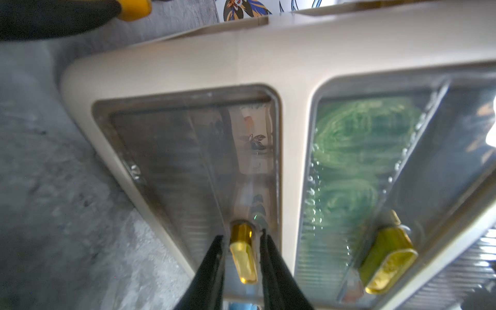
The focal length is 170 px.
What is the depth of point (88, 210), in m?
0.073
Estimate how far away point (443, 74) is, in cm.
5.0
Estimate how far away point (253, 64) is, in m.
0.054
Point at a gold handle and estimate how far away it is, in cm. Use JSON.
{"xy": [242, 255], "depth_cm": 8.8}
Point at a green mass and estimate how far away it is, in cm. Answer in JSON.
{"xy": [359, 150], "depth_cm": 6.5}
